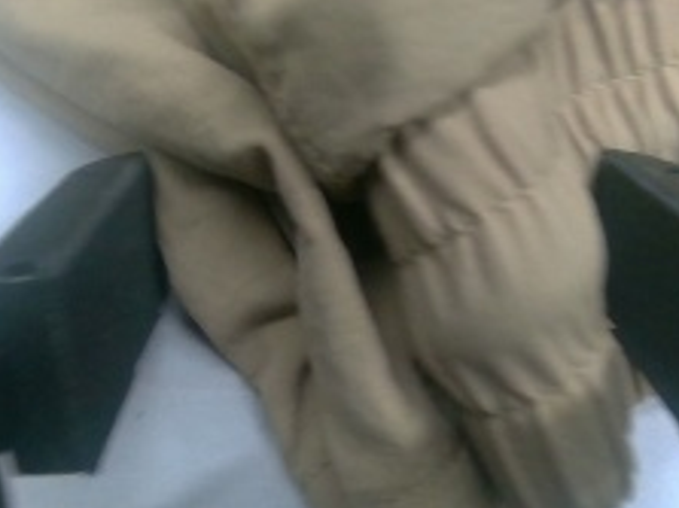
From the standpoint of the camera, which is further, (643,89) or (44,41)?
(643,89)

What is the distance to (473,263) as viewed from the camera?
8.1 centimetres

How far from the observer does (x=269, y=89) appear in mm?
86

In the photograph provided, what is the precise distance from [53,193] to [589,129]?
9.4 centimetres

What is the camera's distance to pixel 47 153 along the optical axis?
0.098 meters

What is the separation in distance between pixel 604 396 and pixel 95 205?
7.0cm

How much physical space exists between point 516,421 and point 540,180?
0.102ft

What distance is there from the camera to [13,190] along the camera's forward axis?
3.94 inches

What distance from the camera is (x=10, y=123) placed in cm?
10.1

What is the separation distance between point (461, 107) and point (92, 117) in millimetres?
53

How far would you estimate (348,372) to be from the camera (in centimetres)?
8.6

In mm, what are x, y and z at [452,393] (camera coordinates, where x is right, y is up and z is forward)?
(15, -18, 86)

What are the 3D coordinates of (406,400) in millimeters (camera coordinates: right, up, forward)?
(9, -19, 87)

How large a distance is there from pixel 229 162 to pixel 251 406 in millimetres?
35

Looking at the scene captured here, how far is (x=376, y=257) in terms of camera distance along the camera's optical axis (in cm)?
9.2

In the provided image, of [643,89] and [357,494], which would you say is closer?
[357,494]

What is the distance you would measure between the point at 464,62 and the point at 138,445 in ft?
0.233

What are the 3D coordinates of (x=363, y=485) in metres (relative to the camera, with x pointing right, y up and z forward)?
(0.003, -0.030, 0.087)

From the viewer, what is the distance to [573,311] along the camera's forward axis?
83mm

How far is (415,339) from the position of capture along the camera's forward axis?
85 mm

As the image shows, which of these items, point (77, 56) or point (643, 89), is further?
point (643, 89)
